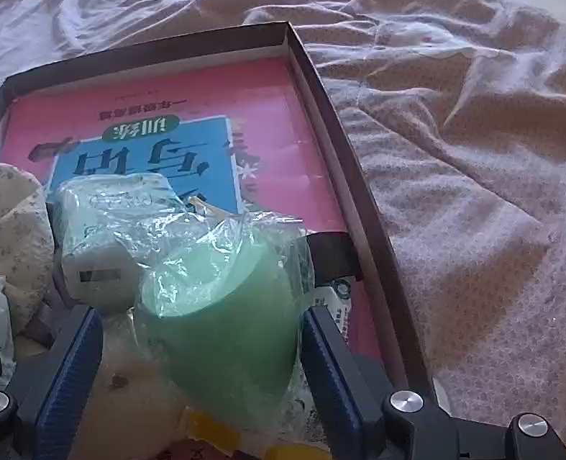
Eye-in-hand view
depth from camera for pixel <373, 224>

18.0 cm

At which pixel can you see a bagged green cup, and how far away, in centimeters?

<235, 319>, 10.3 cm

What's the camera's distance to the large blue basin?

Not in view

